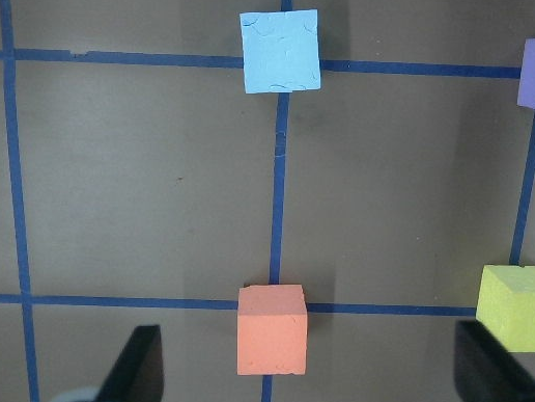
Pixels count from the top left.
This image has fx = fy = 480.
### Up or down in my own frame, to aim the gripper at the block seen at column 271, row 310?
To aim directly at the block seen at column 271, row 310, the end effector must shift, in its own frame, down.

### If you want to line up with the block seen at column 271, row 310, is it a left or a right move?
In the photo, the block seen at column 271, row 310 is found to the left of the gripper.

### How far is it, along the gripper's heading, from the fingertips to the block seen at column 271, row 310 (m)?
The along-axis distance from the fingertips to the block seen at column 271, row 310 works out to 0.26 m.

